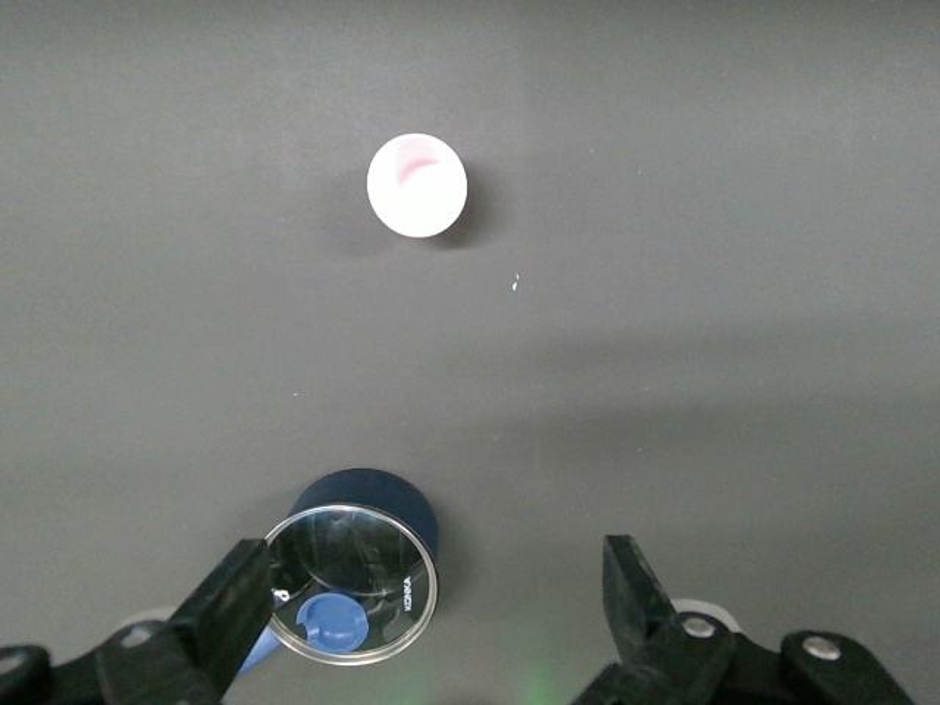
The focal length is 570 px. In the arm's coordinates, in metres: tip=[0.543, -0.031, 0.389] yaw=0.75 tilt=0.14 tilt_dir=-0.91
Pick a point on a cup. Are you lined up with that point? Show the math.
Cup: pixel (417, 185)
Going straight down, the gripper lands at: (468, 333)
Offset right in the image ≈ -0.040 m
Offset up in the image ≈ 0.133 m
Image right, in the arm's axes = (cos(yaw), sin(yaw)) = (cos(0.75), sin(0.75)) = (0.732, 0.682)
Image up, in the arm's axes = (-sin(yaw), cos(yaw)) = (-0.682, 0.732)
Move = offset right · image right + offset up · image up = -0.040 · (0.732, 0.682) + 0.133 · (-0.682, 0.732) = (-0.120, 0.070) m
New position = tip + move = (0.543, -0.031) + (-0.120, 0.070) = (0.423, 0.039) m
Distance to move = √((-0.120)² + 0.070²) = 0.139 m
Lined up (within 0.02 m)? 0.139 ≥ 0.02, so no
